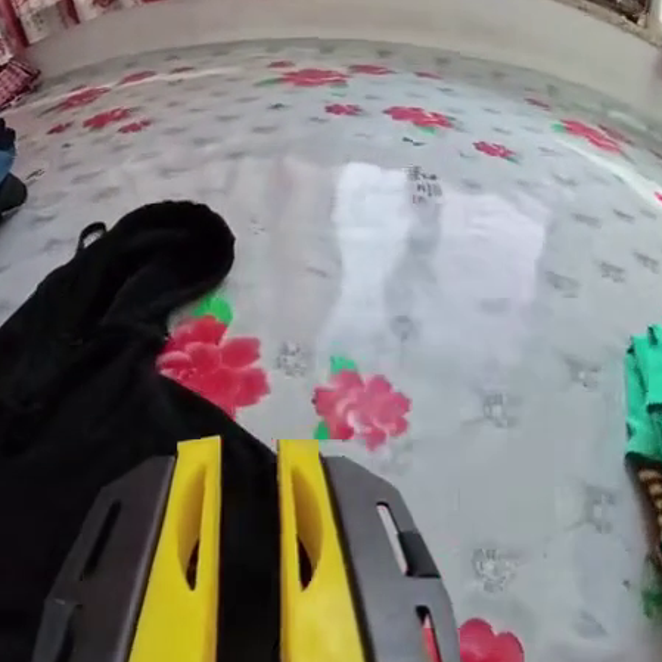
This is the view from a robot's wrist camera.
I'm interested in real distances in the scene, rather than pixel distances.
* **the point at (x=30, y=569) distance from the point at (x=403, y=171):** 29.6 inches
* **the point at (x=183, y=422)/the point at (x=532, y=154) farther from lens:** the point at (x=532, y=154)
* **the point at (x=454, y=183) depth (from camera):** 27.7 inches
